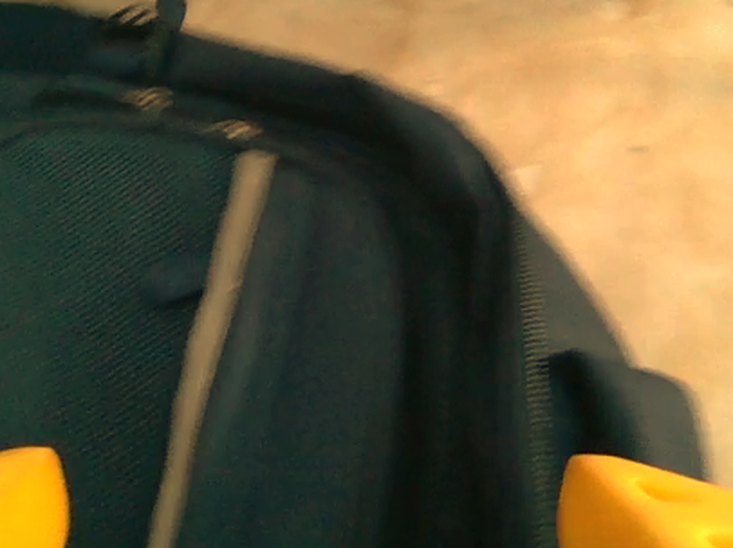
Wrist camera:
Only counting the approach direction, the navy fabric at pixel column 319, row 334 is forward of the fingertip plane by 102mm.
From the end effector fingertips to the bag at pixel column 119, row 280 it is 133mm.
